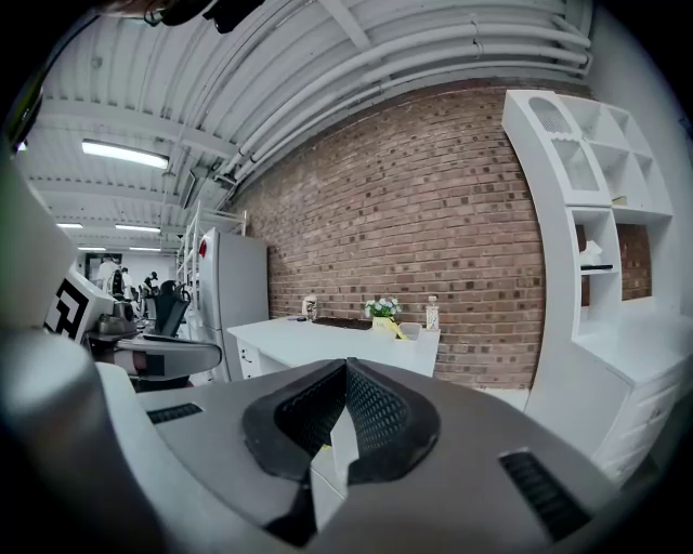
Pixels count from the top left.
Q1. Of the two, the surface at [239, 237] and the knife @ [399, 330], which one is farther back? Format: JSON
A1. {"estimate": "surface at [239, 237]"}

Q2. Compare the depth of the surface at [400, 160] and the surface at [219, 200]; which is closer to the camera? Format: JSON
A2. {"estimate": "surface at [400, 160]"}

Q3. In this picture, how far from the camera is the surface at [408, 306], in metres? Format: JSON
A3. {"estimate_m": 0.906}

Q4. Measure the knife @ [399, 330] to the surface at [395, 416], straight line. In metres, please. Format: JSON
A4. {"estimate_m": 0.575}

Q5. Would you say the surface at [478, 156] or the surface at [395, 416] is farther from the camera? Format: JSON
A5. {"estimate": "surface at [478, 156]"}

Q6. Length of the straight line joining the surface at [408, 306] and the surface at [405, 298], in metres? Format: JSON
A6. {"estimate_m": 0.053}

